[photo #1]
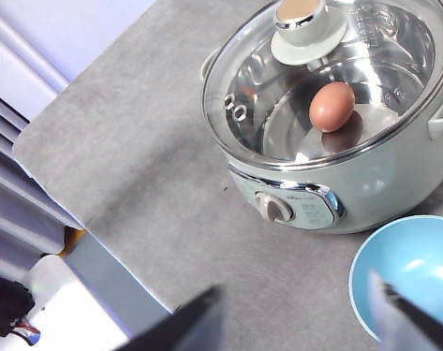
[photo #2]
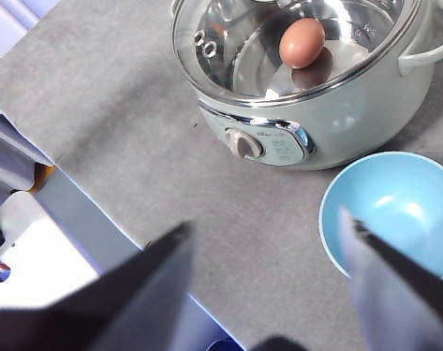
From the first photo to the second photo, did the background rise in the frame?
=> Yes
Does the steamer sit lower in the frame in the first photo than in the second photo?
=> Yes
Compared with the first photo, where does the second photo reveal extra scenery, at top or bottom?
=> Bottom
